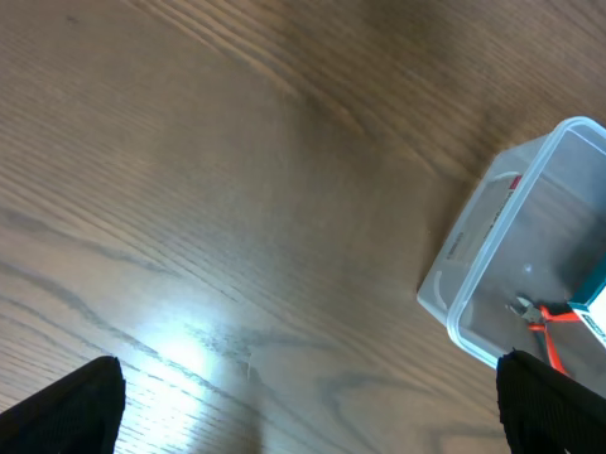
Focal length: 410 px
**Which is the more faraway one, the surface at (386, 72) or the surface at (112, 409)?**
The surface at (386, 72) sits farther back.

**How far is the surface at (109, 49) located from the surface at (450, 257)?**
Somewhere around 0.327 meters.

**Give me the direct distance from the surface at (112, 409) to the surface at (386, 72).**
They're about 0.339 meters apart.

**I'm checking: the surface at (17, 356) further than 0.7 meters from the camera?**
no

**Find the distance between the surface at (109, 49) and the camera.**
Somewhere near 0.335 meters.

